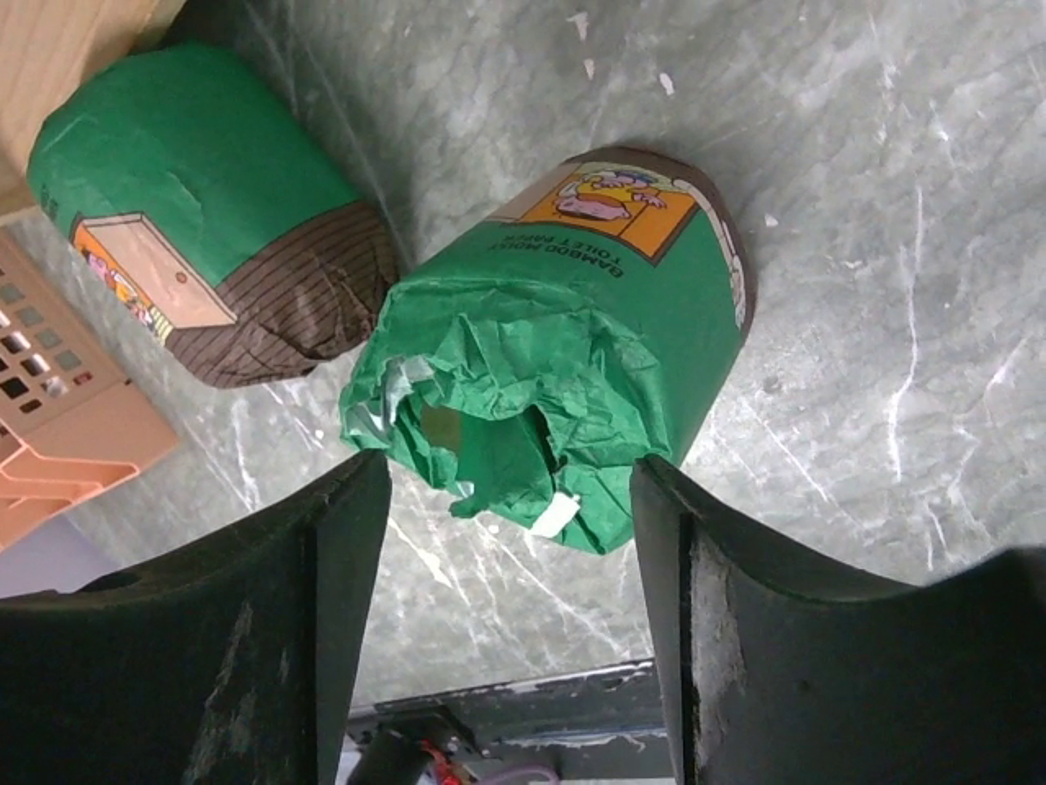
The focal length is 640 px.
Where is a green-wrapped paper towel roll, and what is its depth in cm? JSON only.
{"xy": [561, 347], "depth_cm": 17.3}
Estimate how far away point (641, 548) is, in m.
0.145
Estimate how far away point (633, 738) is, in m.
0.484
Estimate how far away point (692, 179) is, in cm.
24.0
